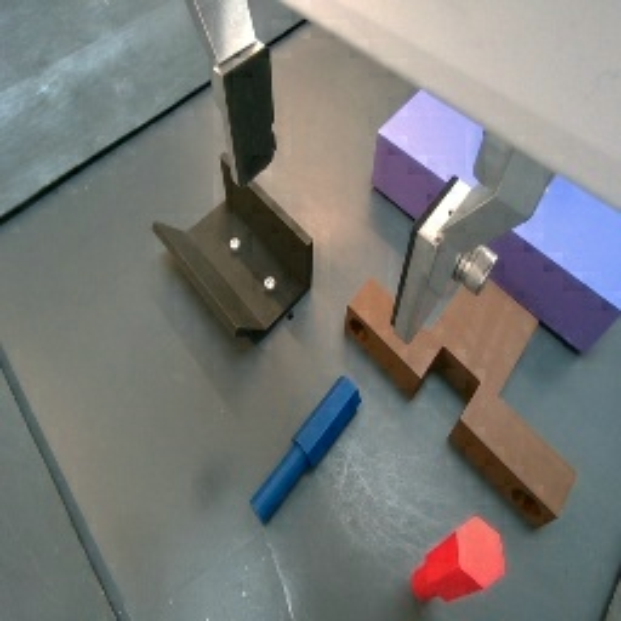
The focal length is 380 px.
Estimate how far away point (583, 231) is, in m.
0.312
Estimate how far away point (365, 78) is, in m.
0.497
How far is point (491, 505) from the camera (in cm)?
27.2
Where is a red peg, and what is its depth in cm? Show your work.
Position in the image: (471, 559)
Opposite edges: (439, 543), (476, 588)
Apparent span = √((476 − 439)² + (588 − 543)²) = 58 px
Physical span ≈ 2.6 cm
Distance = focal length × physical span ÷ apparent span = 380 × 2.6 ÷ 58 = 17.0 cm
